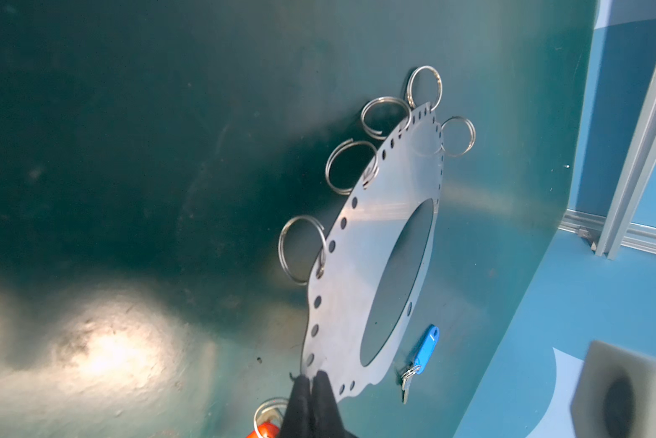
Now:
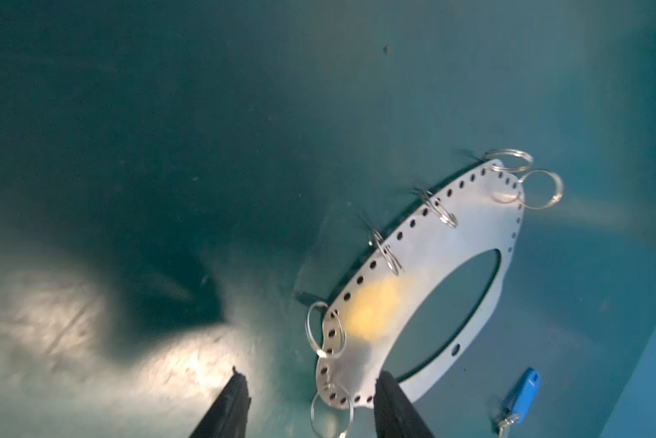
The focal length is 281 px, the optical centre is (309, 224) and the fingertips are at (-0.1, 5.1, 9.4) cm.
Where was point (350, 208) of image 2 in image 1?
[259, 120]
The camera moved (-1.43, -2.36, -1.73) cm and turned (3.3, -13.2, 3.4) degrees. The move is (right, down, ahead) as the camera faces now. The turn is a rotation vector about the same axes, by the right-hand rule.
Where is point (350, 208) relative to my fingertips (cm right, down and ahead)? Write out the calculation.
Same point in image 1: (259, 120)
Lens distortion: small
Corrected for the turn = (259, 120) rotated by (-3.3, 13.2, -3.4) degrees = (319, 141)
Parallax in y = 141 - 208 = -67 px
Pixels from centre = 141 - 224 = -83 px
Depth = (focal length * move down - pixels from centre * move ahead) / parallax = (281 * (-2.36) - (-83) * (-1.73)) / (-67) = (-663.16 - 143.59) / (-67) = -806.75 / (-67) = 12.0 cm
Right of the camera = (x - centre x) * depth / focal length = (350 - 309) * 12.0 / 281 = 1.8 cm
Down from the camera = (y - centre y) * depth / focal length = (208 - 224) * 12.0 / 281 = -0.7 cm
From the fingertips = (right, down, depth) - fingertips = (1.8, -0.7, 12.0) - (-0.1, 5.1, 9.4) = (1.9, -5.8, 2.6) cm
Between the fingers? no
